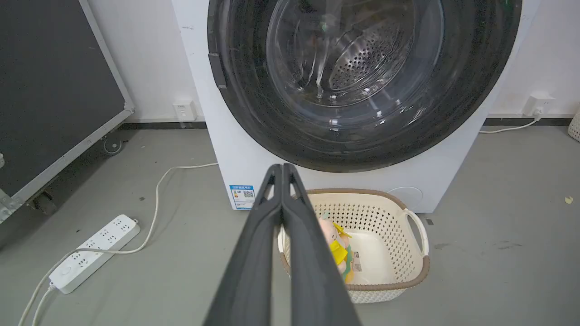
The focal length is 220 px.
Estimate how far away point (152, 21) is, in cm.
87.3
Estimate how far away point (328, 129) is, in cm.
48.3
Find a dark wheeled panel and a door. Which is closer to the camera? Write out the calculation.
Dark wheeled panel: at (50, 91), depth ≈ 70.8 cm
Door: at (253, 113), depth ≈ 44.6 cm
Comparison: 44.6 < 70.8
Answer: door
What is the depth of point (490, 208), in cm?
68.3
